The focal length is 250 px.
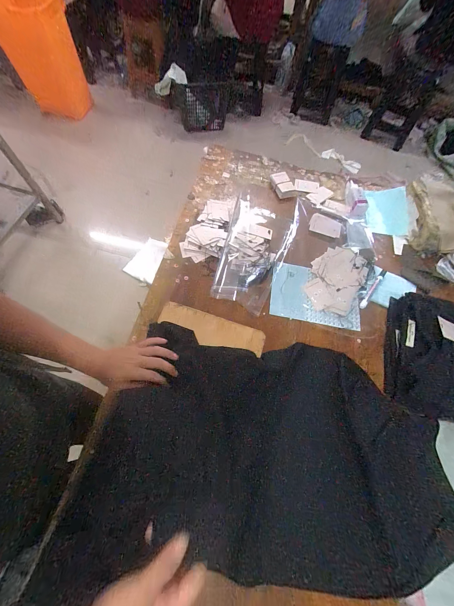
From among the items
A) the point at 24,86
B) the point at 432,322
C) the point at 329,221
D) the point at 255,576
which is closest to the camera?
the point at 255,576

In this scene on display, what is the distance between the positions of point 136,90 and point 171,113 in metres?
0.42

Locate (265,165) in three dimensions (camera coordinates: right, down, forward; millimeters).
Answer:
(129, -457, 817)

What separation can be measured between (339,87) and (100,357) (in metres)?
2.37

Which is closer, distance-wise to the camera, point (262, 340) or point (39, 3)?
point (262, 340)

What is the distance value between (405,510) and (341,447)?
0.14 meters

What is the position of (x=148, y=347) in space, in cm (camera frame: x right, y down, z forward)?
(-14.8, 8.3, 46.3)

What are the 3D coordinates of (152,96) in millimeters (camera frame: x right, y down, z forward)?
(-581, -1605, 1919)

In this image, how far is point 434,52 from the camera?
1583 millimetres

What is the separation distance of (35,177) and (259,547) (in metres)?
1.77

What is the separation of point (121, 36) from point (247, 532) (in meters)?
2.97

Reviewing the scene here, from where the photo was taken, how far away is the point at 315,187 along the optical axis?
2.524 ft

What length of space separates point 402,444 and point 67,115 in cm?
289.0

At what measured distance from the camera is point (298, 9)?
5.808 feet

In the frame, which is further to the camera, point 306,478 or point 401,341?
point 401,341

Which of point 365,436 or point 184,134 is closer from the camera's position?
point 365,436

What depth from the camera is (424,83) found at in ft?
5.56

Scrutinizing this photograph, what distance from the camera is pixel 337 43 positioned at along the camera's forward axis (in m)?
1.60

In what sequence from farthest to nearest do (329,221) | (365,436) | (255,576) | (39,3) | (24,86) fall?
(24,86), (39,3), (329,221), (365,436), (255,576)

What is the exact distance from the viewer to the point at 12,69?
1.82m

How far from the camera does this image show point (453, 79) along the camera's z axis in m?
1.67

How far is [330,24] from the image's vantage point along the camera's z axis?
1446 millimetres

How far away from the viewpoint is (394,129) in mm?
1953
